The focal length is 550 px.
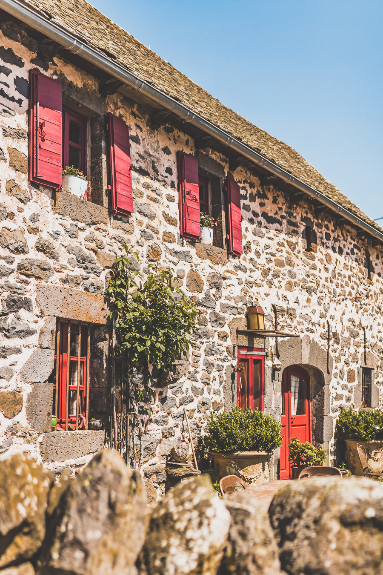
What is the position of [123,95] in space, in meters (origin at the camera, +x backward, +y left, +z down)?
(-6.27, 0.77, -2.17)

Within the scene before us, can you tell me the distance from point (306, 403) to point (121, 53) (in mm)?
6242

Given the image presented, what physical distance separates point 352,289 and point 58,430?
7184mm

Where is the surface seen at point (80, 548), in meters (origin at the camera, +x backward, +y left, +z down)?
(-2.06, 0.41, 0.97)

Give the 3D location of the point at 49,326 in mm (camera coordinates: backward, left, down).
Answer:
(-5070, 1297, 356)

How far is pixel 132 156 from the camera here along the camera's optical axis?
20.7 feet

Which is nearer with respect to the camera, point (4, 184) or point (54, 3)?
point (4, 184)

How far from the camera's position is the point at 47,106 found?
5.27m

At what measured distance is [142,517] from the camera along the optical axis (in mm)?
2248

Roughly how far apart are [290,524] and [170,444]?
13.7 feet

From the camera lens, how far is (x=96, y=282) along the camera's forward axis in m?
5.66

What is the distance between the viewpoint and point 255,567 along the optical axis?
2225mm

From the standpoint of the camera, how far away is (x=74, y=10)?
7.20 m

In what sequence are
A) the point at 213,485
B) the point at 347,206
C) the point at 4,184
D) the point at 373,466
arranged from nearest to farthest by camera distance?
the point at 4,184 → the point at 213,485 → the point at 373,466 → the point at 347,206

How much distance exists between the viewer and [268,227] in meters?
8.56

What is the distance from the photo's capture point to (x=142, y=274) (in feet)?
20.5

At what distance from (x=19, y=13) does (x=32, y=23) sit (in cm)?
15

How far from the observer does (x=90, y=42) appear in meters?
5.80

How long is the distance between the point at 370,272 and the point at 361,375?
220cm

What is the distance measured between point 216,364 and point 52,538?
512 centimetres

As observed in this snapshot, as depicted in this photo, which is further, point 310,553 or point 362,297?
point 362,297

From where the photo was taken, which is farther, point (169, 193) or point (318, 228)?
point (318, 228)

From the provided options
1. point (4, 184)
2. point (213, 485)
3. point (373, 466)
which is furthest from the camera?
point (373, 466)
